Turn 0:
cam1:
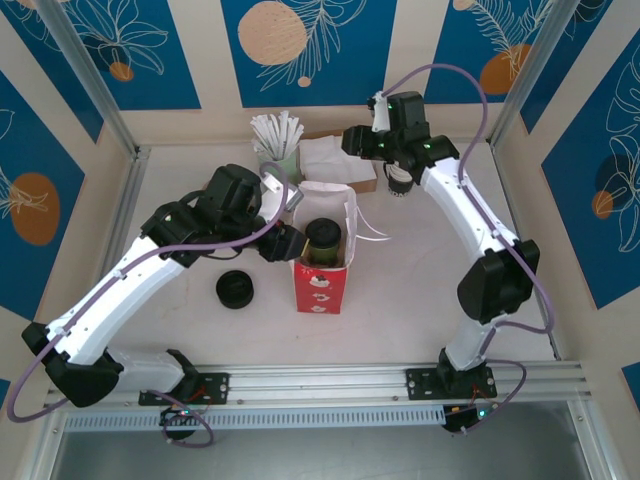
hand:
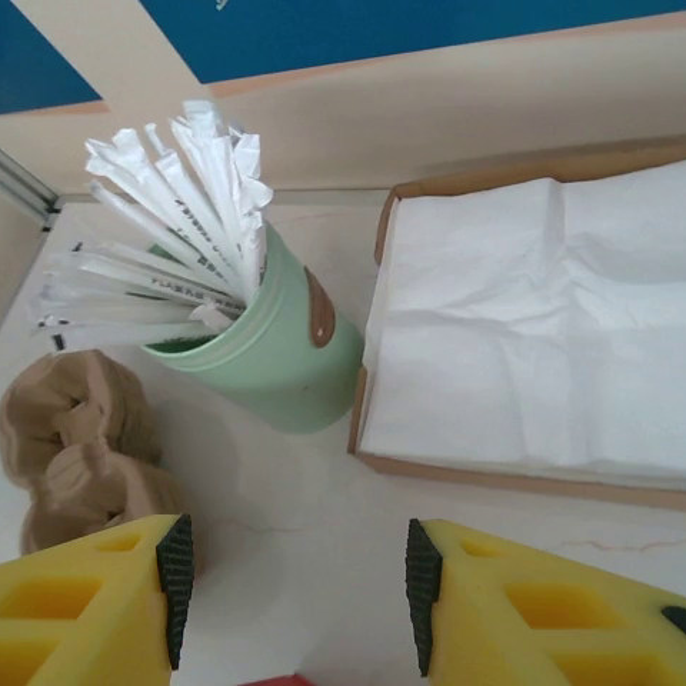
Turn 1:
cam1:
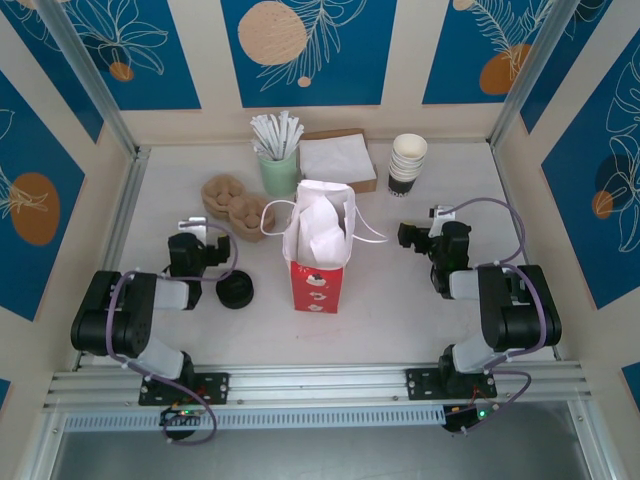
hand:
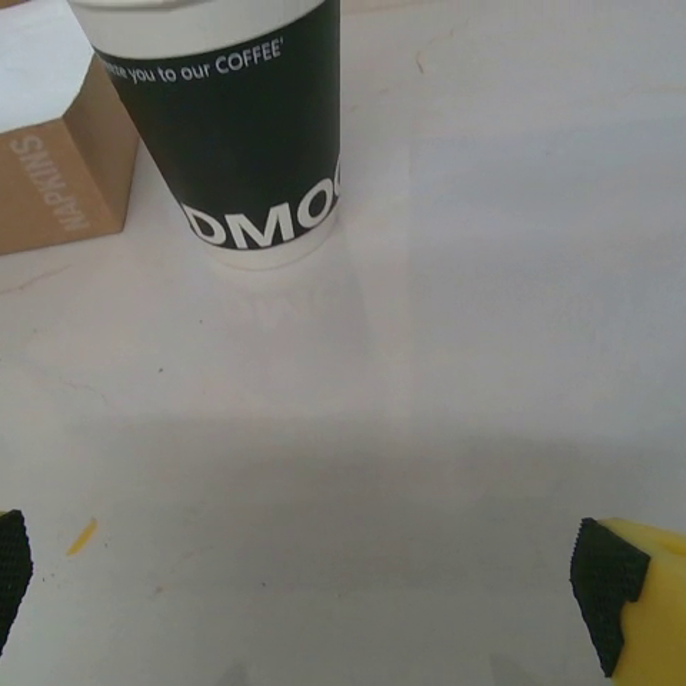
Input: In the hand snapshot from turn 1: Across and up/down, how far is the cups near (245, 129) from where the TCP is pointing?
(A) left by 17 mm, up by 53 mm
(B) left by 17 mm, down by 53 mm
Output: A
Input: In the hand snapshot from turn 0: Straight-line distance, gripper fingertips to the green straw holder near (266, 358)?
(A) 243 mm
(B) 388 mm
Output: A
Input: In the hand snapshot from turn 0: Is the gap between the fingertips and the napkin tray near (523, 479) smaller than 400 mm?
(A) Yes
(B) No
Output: A
